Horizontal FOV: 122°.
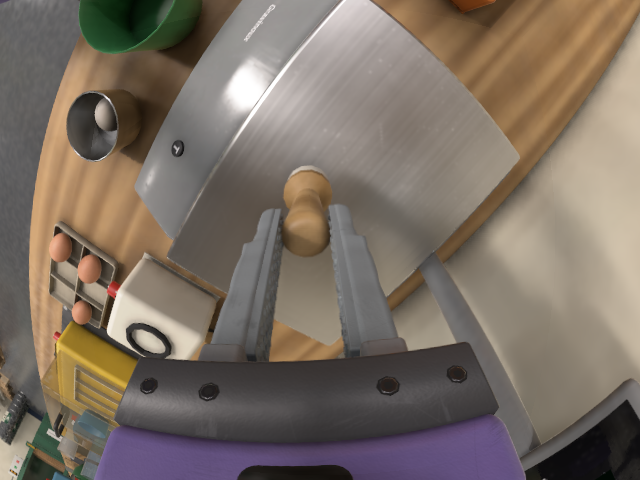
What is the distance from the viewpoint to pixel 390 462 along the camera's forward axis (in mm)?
39

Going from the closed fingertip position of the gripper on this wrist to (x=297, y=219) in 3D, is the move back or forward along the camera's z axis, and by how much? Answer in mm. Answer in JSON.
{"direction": "back", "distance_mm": 22}

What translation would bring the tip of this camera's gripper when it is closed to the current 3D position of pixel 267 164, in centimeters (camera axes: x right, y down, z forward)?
(-3.8, -5.4, 8.3)

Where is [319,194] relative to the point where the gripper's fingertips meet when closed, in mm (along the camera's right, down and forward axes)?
(7, -19, 28)

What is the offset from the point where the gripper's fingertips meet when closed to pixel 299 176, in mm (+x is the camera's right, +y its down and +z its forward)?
(-6, -31, 28)

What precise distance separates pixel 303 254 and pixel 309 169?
0.077 m

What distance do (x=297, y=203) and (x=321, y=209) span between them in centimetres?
1.4

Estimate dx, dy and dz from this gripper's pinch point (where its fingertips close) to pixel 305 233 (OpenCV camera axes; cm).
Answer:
(0.1, 0.8, -2.0)

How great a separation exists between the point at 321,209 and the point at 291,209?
0.054ft

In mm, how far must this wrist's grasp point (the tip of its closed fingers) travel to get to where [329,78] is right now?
129

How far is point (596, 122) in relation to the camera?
10.97 inches

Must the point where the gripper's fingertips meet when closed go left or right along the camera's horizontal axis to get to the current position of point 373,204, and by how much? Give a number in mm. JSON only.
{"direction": "right", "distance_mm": 57}

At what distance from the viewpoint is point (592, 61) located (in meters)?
0.269

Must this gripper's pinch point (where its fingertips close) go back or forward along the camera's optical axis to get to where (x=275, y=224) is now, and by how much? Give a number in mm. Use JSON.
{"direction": "back", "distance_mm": 22}

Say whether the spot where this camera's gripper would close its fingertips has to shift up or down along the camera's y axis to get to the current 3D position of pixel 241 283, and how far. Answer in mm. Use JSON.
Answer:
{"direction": "down", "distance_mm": 27}

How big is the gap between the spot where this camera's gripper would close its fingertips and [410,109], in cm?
14.5

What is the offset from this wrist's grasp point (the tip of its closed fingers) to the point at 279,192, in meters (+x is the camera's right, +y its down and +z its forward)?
(-0.028, -0.031, 0.096)

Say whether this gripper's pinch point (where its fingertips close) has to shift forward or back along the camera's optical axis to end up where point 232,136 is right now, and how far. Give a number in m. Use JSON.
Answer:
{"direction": "forward", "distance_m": 0.088}

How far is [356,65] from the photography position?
0.211 m

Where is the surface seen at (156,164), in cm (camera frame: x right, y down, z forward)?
(-18.4, -8.5, 29.5)
